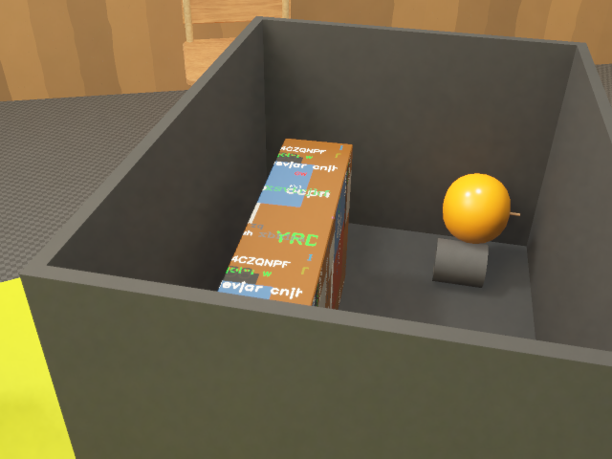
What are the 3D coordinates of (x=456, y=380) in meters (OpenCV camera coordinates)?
(0.065, 0.065, 0.283)

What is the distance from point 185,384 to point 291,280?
4.39 inches

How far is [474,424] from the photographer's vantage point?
0.973ft

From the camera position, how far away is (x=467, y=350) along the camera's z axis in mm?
273

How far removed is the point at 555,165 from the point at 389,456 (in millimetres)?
372

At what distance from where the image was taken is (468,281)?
620mm

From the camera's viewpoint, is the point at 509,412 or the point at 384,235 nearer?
the point at 509,412

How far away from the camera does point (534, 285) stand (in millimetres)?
621

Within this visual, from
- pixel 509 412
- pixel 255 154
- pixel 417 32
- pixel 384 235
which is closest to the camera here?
pixel 509 412

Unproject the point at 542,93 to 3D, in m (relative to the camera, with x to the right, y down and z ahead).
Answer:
(0.216, -0.124, 0.599)

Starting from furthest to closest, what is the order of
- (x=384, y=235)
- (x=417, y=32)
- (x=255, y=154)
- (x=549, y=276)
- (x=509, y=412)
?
(x=384, y=235) > (x=255, y=154) > (x=417, y=32) > (x=549, y=276) > (x=509, y=412)

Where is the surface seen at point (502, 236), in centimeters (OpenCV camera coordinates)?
(20.8, 0.8, 69.4)

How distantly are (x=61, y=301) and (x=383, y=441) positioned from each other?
16.7cm

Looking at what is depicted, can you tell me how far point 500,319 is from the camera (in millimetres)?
600

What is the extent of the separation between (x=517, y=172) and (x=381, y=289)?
0.179 m

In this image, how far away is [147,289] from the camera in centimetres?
29.7

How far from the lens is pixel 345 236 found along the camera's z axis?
59.7cm

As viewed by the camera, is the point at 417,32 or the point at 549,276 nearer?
the point at 549,276

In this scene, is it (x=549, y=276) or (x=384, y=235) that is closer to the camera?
(x=549, y=276)

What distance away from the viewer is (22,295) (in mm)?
627

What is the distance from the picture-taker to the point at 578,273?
46.1cm

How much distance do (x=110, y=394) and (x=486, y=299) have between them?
392 millimetres

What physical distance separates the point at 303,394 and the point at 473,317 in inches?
13.02
